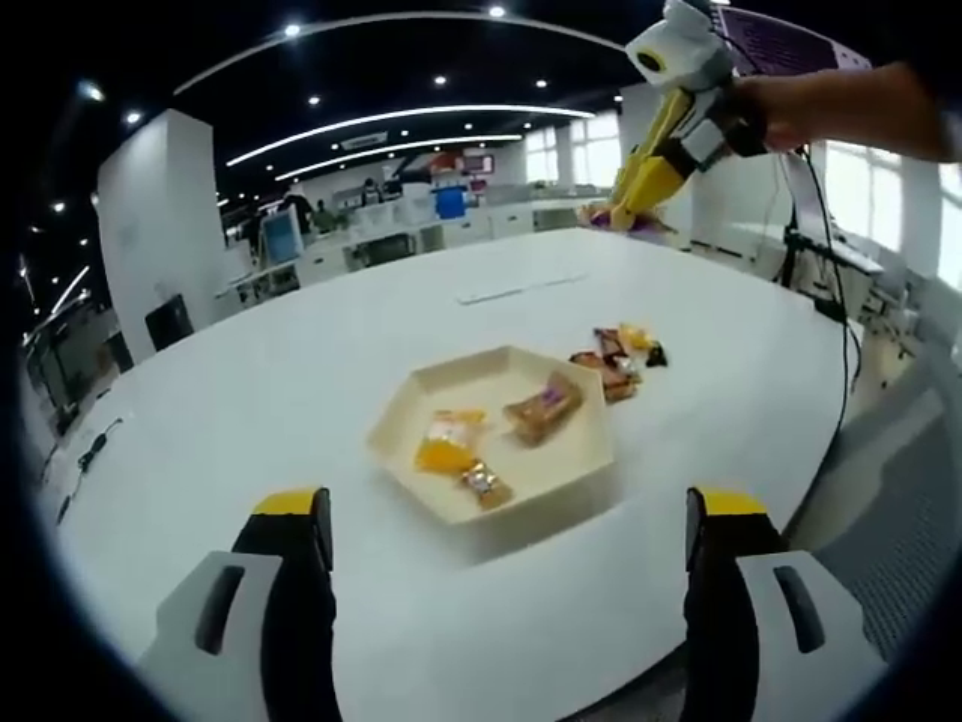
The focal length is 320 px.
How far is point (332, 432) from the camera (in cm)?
30.6
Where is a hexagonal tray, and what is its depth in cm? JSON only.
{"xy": [489, 379], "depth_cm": 35.6}
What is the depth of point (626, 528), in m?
0.191
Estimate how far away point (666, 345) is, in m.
0.400
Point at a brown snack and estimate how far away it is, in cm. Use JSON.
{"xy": [535, 417], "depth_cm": 27.3}
